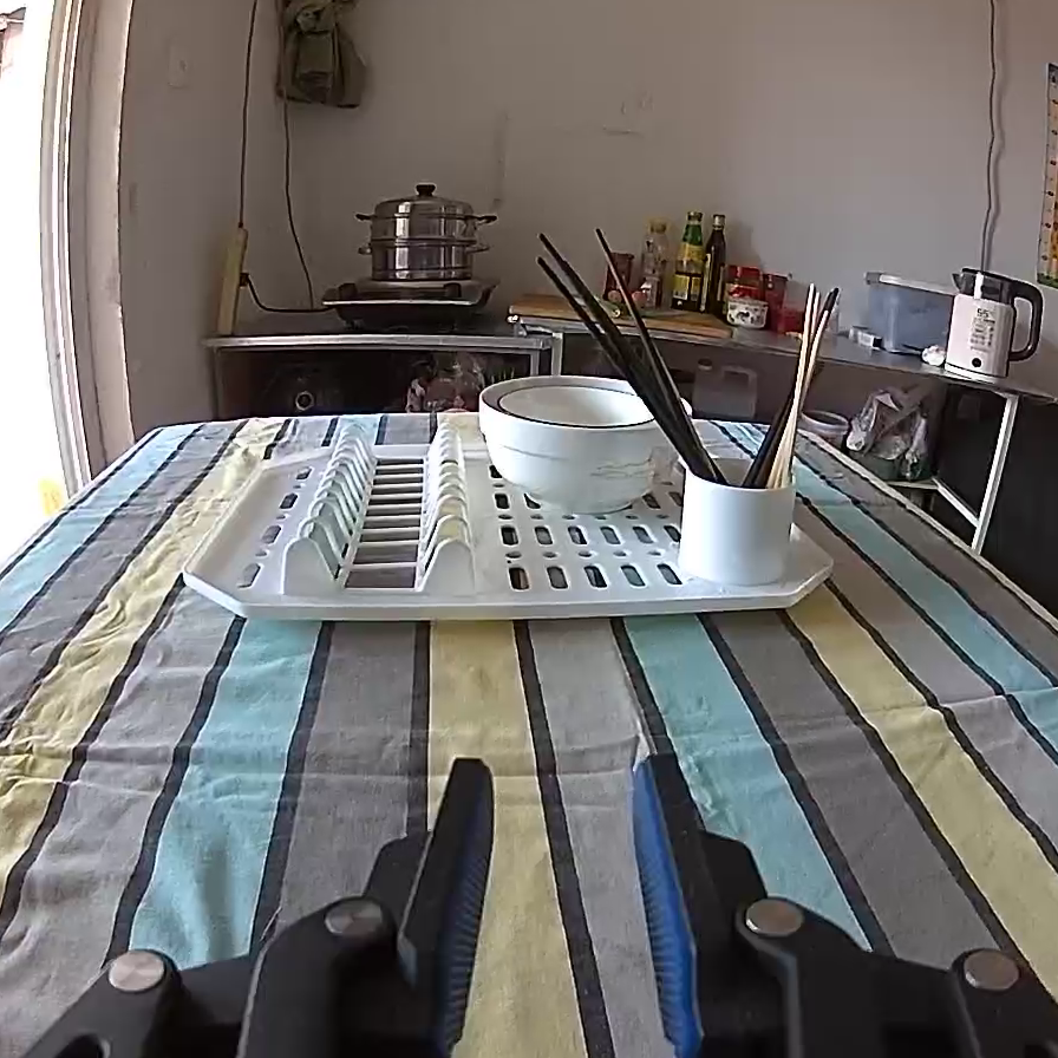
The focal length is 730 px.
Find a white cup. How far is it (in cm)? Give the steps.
Pixel: (736, 533)
Opposite edges: (681, 526), (789, 536)
Apparent size = sqrt((789 - 681)^2 + (536 - 526)^2) = 108 px
Actual size ≈ 6.5 cm
Depth = focal length * actual size / apparent size = 730 * 6.5 / 108 = 43.9 cm
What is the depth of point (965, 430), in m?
1.631
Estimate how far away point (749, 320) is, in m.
1.577
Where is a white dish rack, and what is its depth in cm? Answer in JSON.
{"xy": [356, 528], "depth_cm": 46.7}
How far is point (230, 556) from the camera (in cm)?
41.6
